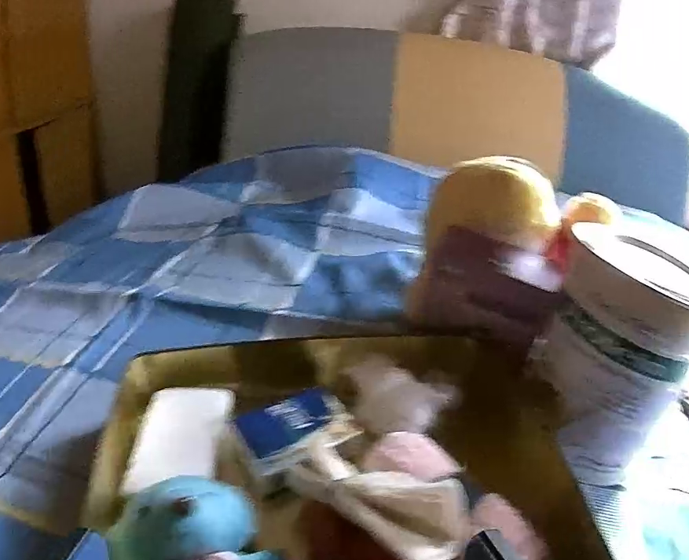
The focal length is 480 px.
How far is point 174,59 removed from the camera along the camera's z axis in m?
1.095

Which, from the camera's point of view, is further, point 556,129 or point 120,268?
point 556,129

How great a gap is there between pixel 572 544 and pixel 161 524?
233 millimetres

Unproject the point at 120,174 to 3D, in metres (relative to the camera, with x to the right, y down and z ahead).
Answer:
(-0.675, -0.359, 1.373)

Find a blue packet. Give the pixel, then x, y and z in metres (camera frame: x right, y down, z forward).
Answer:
[289,422], at (-0.035, 0.092, 0.301)

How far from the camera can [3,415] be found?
0.325 m

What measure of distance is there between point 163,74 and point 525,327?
1139 mm

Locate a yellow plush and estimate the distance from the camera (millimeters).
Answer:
[493,202], 366 millimeters

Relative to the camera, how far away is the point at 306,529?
0.261 metres

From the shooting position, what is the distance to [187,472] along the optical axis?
0.893 feet

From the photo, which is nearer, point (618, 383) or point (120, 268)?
point (618, 383)

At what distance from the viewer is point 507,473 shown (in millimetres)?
309

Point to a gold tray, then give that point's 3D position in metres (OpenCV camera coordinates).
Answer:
[564,477], at (0.138, 0.111, 0.256)

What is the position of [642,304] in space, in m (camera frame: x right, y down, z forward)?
(0.187, 0.004, 0.263)

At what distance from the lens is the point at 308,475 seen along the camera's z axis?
25.0 centimetres

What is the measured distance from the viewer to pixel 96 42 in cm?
121.3

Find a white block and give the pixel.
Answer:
(178, 437)

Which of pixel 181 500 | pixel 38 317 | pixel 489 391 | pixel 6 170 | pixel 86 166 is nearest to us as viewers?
pixel 181 500

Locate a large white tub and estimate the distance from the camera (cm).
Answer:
[627,335], 27.4 cm

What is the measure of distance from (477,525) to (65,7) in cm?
149.4

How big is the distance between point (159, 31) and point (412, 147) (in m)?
0.809

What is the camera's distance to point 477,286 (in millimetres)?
365

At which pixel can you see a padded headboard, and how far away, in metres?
[446,92], 0.992 metres
